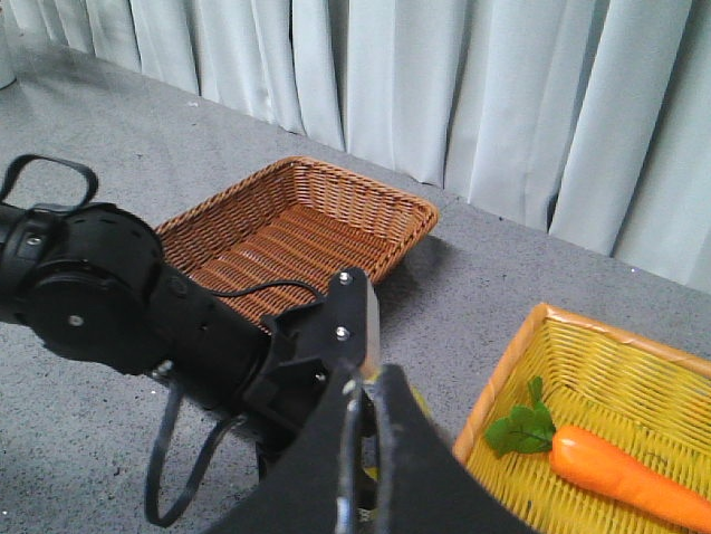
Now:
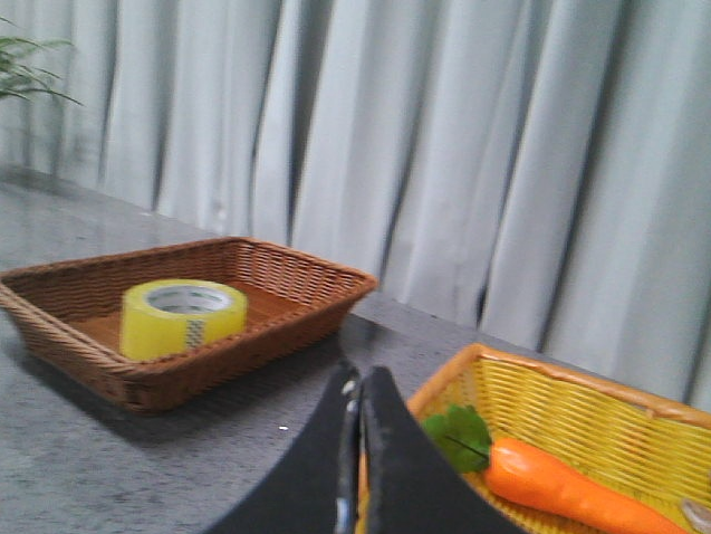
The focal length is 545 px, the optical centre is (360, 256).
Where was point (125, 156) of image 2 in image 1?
[157, 36]
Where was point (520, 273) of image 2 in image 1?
[595, 182]
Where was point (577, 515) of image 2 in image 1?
[634, 503]
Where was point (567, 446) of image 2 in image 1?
[631, 406]
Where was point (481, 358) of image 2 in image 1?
[548, 319]
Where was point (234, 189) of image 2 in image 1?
[277, 78]
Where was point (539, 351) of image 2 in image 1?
[612, 255]
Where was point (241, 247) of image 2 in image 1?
[296, 169]
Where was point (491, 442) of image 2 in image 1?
[555, 430]
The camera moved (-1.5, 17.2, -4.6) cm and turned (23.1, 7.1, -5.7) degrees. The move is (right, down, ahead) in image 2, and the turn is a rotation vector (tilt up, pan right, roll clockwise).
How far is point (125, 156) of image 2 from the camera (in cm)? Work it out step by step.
Same point in image 1: (157, 36)
Lens distortion: small
Corrected for the turn = (157, 36) rotated by (-23.1, -7.1, 5.7) degrees = (108, 240)
Shift in y = 240 − 156 = 84 px
Pixels from centre = 240 − 256 = -16 px
Depth = (focal length × move down − pixels from centre × move ahead) / shift = (545 × 17.2 − (-16) × (-4.6)) / 84 = (9374 − 73.6) / 84 = 9300.4 / 84 = 110.7 cm
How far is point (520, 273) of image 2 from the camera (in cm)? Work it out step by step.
Same point in image 1: (595, 182)
Lens distortion: small
Corrected for the turn = (595, 182) rotated by (-23.1, -7.1, 5.7) degrees = (520, 425)
Shift in y = 425 − 273 = 152 px
Pixels from centre = 425 − 256 = 169 px
Depth = (focal length × move down − pixels from centre × move ahead) / shift = (545 × 17.2 − 169 × (-4.6)) / 152 = (9374 − (-777.4)) / 152 = 10151.4 / 152 = 66.8 cm
